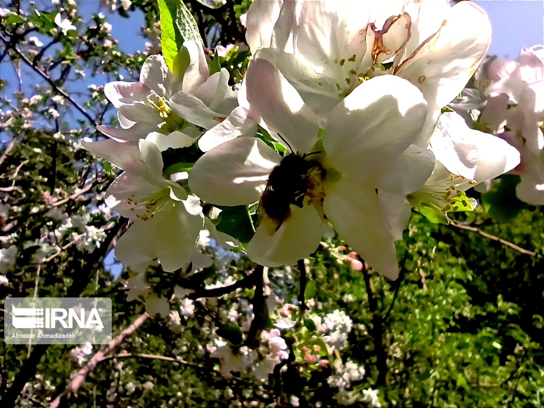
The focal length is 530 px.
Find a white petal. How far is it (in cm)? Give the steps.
Pixel: (361, 223)
Opposite edges: (336, 182), (396, 278)
Size in pixels = sqrt((396 - 336)**2 + (278 - 182)**2) = 113 px
Real size ~ 2.3 cm
Distance from the camera = focal length * real size / size in pixels = 530 * 2.3 / 113 = 10.8 cm
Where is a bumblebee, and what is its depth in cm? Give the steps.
Pixel: (289, 186)
Opposite edges: (258, 221), (316, 151)
Size in pixels = sqrt((316 - 258)**2 + (221 - 151)**2) = 91 px
Real size ~ 1.9 cm
Distance from the camera = focal length * real size / size in pixels = 530 * 1.9 / 91 = 11.1 cm
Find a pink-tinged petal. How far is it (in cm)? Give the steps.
Pixel: (374, 125)
Opposite edges: (333, 166), (413, 86)
Size in pixels = sqrt((413 - 333)**2 + (166 - 86)**2) = 113 px
Real size ~ 2.2 cm
Distance from the camera = focal length * real size / size in pixels = 530 * 2.2 / 113 = 10.3 cm
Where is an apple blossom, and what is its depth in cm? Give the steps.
Pixel: (330, 172)
Opposite edges: (197, 194), (419, 130)
Size in pixels = sqrt((419 - 197)**2 + (194 - 130)**2) = 231 px
Real size ~ 4.6 cm
Distance from the camera = focal length * real size / size in pixels = 530 * 4.6 / 231 = 10.6 cm
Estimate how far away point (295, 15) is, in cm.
10.9
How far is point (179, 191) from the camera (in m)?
0.123
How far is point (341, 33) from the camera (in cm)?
11.4
